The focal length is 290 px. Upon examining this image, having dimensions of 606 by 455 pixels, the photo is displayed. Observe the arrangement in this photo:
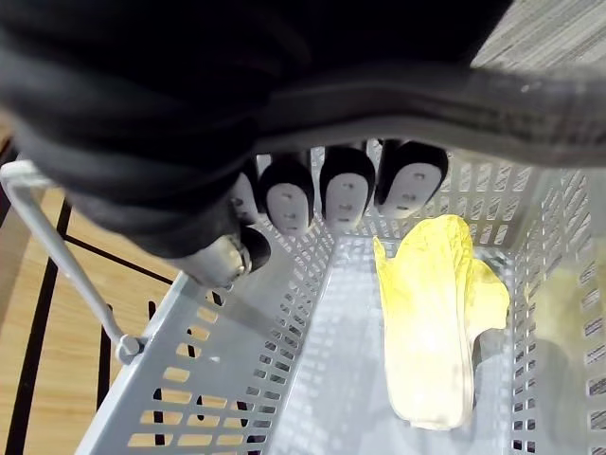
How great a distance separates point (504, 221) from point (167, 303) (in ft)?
0.875

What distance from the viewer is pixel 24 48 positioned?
0.125 ft

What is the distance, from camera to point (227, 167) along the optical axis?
0.065 metres

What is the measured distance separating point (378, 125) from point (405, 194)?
0.034m

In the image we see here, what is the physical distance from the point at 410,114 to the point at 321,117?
0.019 m

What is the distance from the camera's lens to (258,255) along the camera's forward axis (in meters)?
0.105

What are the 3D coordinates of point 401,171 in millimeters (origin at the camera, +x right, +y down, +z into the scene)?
(29, -19, 80)

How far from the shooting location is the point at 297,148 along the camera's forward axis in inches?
2.77

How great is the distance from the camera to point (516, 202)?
22.6 cm

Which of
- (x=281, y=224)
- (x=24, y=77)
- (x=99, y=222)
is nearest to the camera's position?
(x=24, y=77)

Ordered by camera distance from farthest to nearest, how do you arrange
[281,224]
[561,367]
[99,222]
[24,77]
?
[561,367]
[281,224]
[99,222]
[24,77]

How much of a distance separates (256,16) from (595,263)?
169mm

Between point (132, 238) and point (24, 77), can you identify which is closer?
point (24, 77)

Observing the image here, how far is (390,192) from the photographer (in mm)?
91

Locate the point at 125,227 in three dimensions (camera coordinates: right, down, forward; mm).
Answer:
(-38, -2, 64)

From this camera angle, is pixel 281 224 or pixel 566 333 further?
pixel 566 333

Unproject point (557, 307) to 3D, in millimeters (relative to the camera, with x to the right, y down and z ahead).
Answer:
(146, 39, 158)

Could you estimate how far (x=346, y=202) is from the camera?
9.1cm

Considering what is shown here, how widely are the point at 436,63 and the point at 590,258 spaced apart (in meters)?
0.141

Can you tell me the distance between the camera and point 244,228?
97 millimetres

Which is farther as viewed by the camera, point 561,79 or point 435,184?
point 435,184

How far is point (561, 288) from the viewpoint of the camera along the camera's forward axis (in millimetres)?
156

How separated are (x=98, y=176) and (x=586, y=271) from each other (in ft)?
0.626
